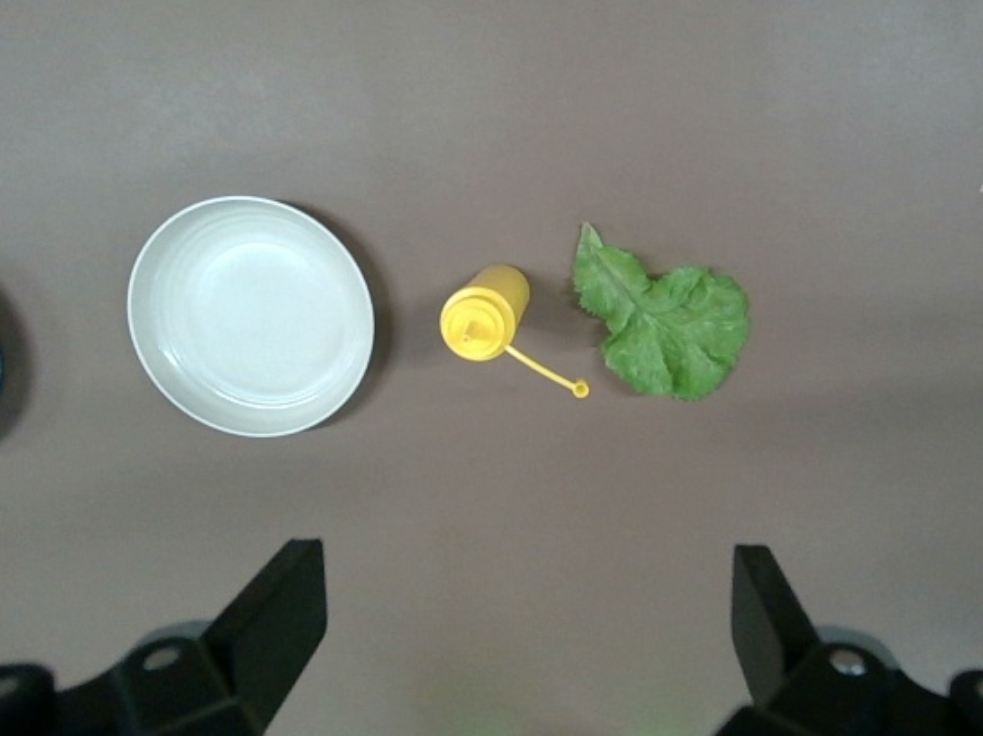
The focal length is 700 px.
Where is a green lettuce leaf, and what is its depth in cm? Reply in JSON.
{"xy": [670, 326], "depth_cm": 56.4}
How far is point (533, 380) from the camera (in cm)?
59.1
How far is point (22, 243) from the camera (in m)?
0.569
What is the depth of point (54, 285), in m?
0.576
